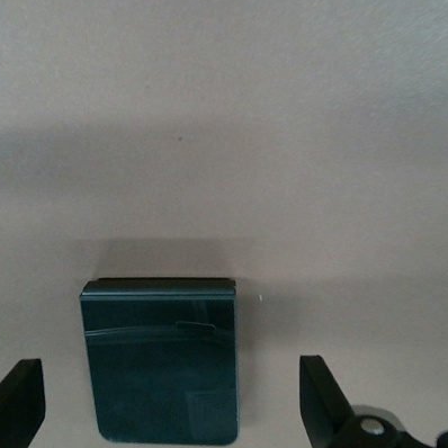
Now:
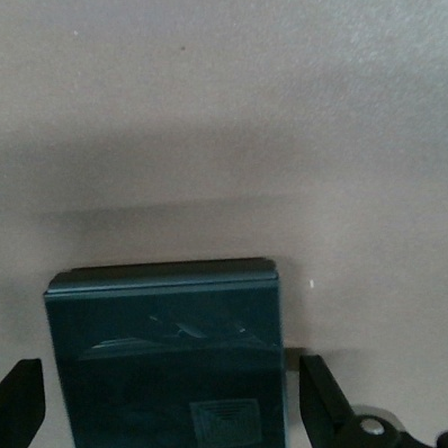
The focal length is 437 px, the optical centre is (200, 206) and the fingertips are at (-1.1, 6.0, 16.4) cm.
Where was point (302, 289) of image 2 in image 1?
[253, 302]
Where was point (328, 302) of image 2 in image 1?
[272, 312]
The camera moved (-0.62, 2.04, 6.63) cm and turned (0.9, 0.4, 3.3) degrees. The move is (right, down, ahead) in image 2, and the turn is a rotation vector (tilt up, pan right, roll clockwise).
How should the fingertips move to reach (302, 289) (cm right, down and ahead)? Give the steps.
Match in image 1: (253, 302)
Lens distortion: small
With the camera's turn undone = (253, 302) rotated by (-0.9, -0.4, -3.3) degrees = (256, 306)
Disparity in x = 256 - 302 = -46 px
Pixels from centre = 256 - 200 = 56 px
Depth = (focal length * move right - pixels from centre * move ahead) / disparity = (437 * (-0.62) - 56 * 6.63) / (-46) = (-270.94 - 371.28) / (-46) = -642.22 / (-46) = 14.0 cm
Right of the camera = (x - centre x) * depth / focal length = (302 - 200) * 14.0 / 437 = 3.3 cm
Down from the camera = (y - centre y) * depth / focal length = (289 - 206) * 14.0 / 437 = 2.7 cm
Offset = (right, down, depth) - fingertips = (3.3, 2.7, 14.0) - (-1.1, 6.0, 16.4) = (4.4, -3.3, -2.4) cm
Between the fingers? no
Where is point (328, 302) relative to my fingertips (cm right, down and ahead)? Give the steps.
Match in image 1: (272, 312)
Lens distortion: small
With the camera's turn undone = (272, 312) rotated by (-0.9, -0.4, -3.3) degrees = (275, 315)
Disparity in x = 275 - 328 = -53 px
Pixels from centre = 275 - 200 = 75 px
Depth = (focal length * move right - pixels from centre * move ahead) / disparity = (437 * (-0.62) - 75 * 6.63) / (-53) = (-270.94 - 497.25) / (-53) = -768.19 / (-53) = 14.5 cm
Right of the camera = (x - centre x) * depth / focal length = (328 - 200) * 14.5 / 437 = 4.2 cm
Down from the camera = (y - centre y) * depth / focal length = (302 - 206) * 14.5 / 437 = 3.2 cm
Offset = (right, down, depth) - fingertips = (4.2, 3.2, 14.5) - (-1.1, 6.0, 16.4) = (5.3, -2.8, -1.9) cm
Between the fingers? no
